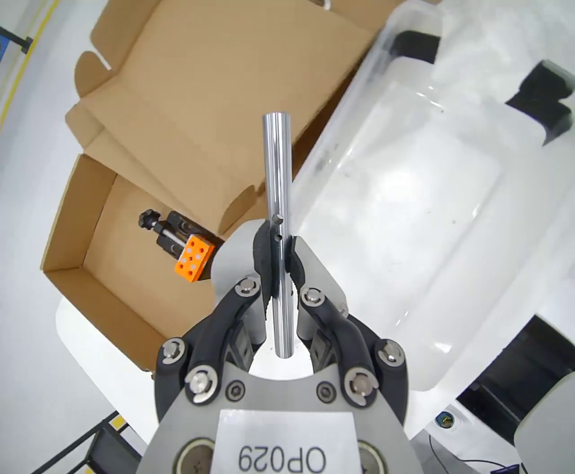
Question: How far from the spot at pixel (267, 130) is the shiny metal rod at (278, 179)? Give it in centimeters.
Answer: 2.6 centimeters.

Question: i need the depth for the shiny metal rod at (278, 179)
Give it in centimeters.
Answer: 11.7 centimeters.

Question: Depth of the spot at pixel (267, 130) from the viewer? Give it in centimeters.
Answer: 11.1 centimeters.

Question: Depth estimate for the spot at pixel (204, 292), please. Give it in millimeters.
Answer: 321 millimeters.

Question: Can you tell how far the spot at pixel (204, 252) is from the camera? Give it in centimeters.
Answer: 27.1 centimeters.

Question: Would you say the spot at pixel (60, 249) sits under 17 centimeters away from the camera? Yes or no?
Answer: No.

